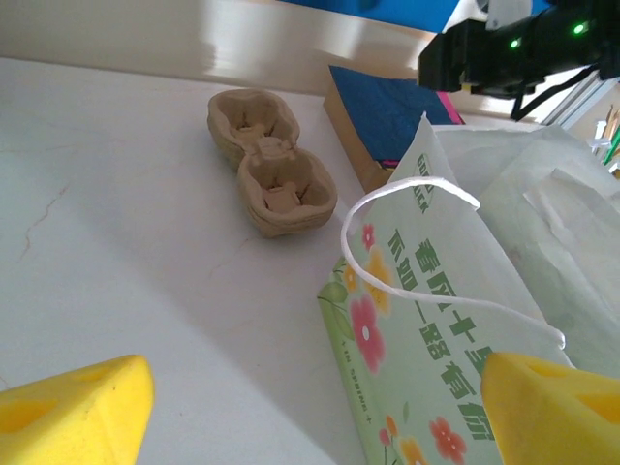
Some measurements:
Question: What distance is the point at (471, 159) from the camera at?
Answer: 27.7 centimeters

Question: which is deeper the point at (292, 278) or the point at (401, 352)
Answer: the point at (292, 278)

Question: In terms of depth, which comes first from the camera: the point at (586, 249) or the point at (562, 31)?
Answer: the point at (586, 249)

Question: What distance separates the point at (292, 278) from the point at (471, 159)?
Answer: 24.0 centimeters

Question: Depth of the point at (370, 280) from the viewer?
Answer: 19.0 centimeters

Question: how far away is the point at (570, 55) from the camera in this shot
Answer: 30.9 centimeters

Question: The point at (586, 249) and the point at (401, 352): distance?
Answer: 14.6 centimeters

